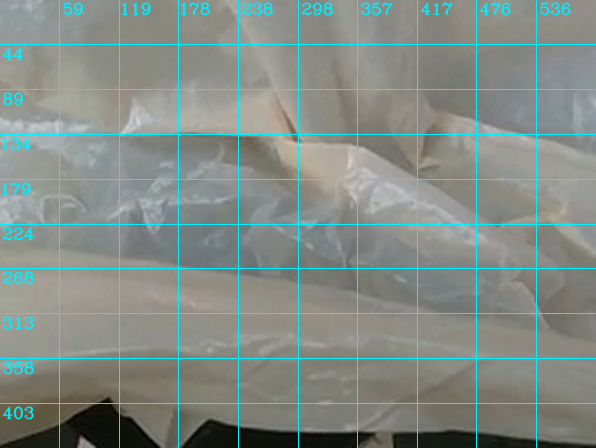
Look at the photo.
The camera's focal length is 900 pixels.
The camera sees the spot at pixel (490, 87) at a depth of 8.2 inches.
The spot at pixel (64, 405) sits 4.6 inches from the camera.
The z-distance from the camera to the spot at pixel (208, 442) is 4.7 inches.
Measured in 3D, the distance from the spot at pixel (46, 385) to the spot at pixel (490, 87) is 5.3 inches.
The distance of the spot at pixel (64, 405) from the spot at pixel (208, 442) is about 0.8 inches.
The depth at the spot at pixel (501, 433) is 3.5 inches.
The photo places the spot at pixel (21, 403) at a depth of 4.2 inches.
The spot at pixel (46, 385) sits 4.3 inches from the camera.
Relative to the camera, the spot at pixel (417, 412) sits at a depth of 4.1 inches.
